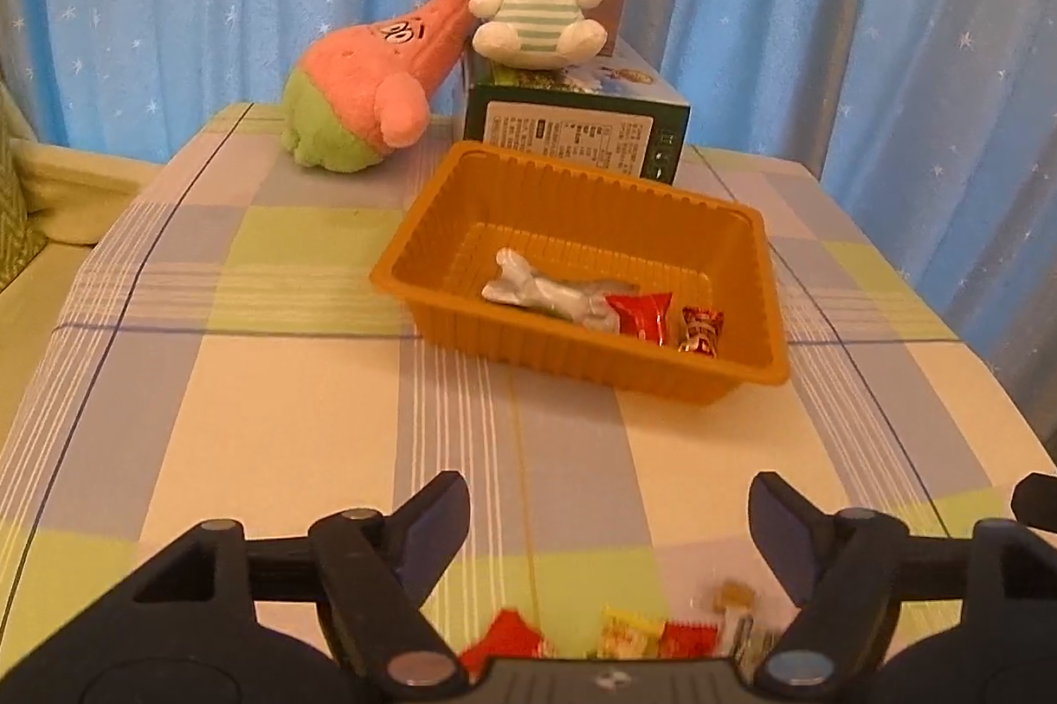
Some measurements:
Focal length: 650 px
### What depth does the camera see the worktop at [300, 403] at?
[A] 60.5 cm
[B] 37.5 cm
[B]

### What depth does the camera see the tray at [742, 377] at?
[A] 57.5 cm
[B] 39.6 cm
[B]

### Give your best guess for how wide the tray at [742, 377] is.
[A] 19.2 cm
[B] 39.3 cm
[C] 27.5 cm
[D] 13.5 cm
[C]

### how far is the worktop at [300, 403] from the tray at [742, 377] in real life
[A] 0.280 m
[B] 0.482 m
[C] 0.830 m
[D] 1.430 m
[A]

